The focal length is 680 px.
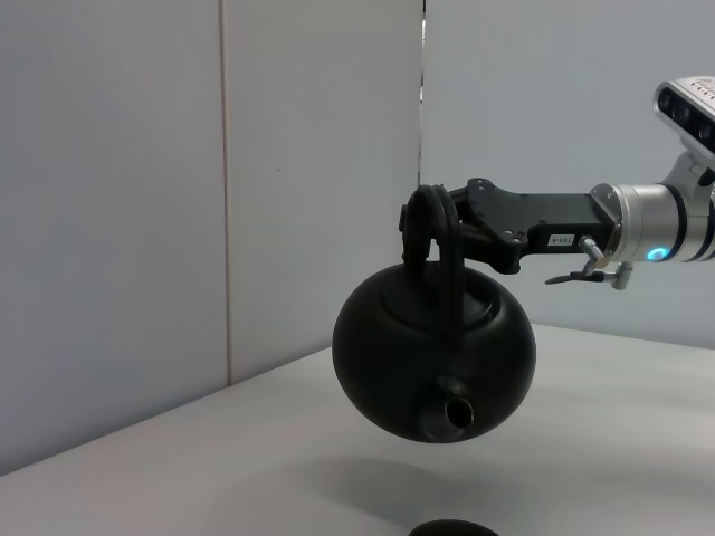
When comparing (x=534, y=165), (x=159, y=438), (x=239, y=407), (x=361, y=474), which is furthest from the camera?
(x=534, y=165)

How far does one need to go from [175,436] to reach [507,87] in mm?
621

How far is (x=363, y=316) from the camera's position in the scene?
39.7 centimetres

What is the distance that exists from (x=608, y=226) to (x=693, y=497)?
189 mm

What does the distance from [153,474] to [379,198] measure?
0.505 metres

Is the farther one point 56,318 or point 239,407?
point 239,407

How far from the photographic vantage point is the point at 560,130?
0.875m

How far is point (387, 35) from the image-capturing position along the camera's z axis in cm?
86.9

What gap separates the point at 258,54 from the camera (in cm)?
66.6

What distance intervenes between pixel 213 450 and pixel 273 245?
0.253 meters

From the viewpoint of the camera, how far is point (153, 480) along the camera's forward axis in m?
0.476

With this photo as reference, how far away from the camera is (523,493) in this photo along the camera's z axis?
460 millimetres

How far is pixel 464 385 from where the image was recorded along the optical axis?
1.203ft

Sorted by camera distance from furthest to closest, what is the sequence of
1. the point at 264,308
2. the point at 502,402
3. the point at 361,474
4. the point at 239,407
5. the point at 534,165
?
the point at 534,165
the point at 264,308
the point at 239,407
the point at 361,474
the point at 502,402

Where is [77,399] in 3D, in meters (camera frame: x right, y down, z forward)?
(-0.211, 0.100, 0.533)

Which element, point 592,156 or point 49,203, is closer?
point 49,203

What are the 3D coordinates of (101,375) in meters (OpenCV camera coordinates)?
(-0.199, 0.084, 0.549)

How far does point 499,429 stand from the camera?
1.864ft

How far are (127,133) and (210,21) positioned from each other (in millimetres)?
139

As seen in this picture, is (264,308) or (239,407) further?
(264,308)

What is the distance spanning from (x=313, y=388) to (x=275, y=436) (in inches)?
4.75

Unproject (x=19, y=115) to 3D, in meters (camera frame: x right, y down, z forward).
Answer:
(-0.226, -0.107, 0.471)

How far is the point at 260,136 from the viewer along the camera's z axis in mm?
680
